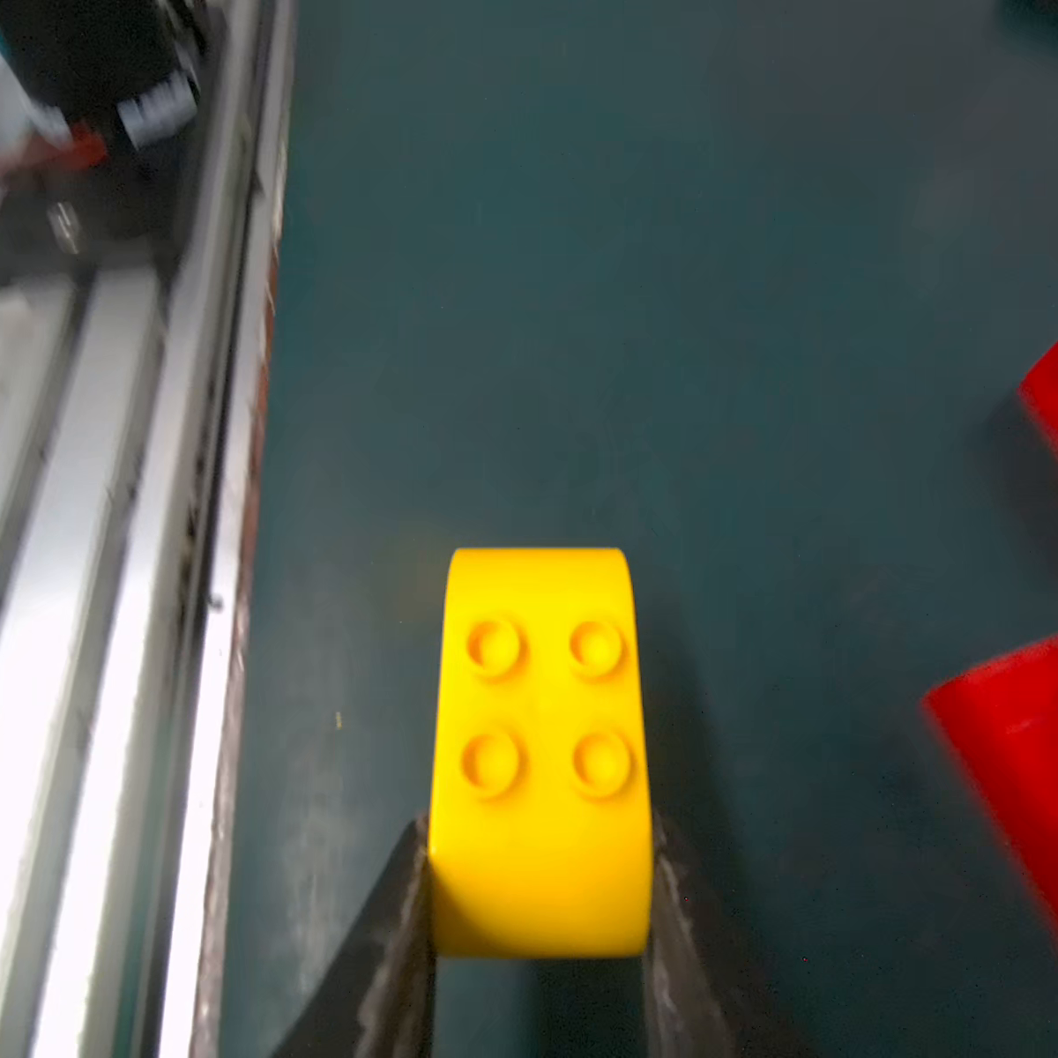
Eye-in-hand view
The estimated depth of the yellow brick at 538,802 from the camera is 85 mm.
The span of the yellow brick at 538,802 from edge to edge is 31 mm.
